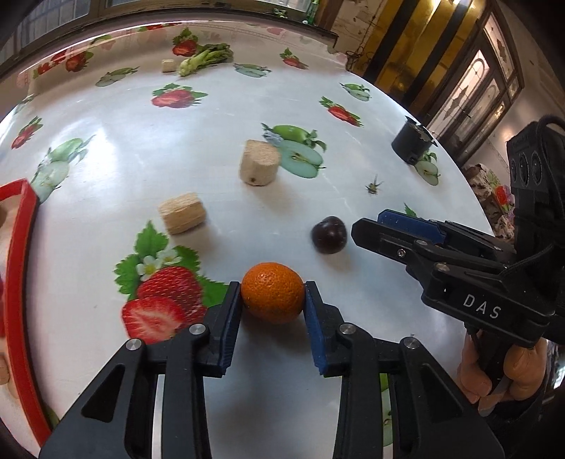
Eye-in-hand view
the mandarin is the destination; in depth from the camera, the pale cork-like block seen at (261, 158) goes closer
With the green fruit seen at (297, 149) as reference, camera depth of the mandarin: closer.
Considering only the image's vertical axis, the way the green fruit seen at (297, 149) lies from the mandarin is up.
